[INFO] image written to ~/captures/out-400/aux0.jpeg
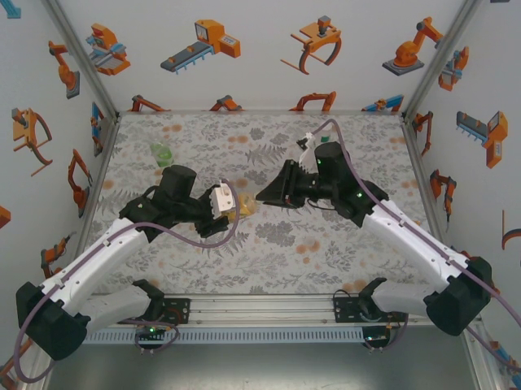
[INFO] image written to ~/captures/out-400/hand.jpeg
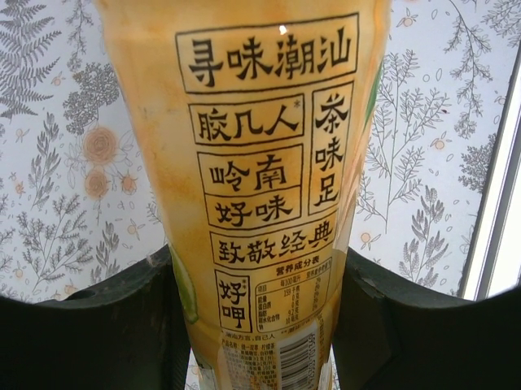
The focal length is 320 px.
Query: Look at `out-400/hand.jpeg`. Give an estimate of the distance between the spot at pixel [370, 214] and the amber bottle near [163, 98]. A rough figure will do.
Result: It's about 27 cm.
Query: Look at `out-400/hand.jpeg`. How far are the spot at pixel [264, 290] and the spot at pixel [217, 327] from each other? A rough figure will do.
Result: Estimated: 2 cm.
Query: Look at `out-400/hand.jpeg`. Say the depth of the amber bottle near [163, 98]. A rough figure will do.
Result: Somewhere near 6 cm.
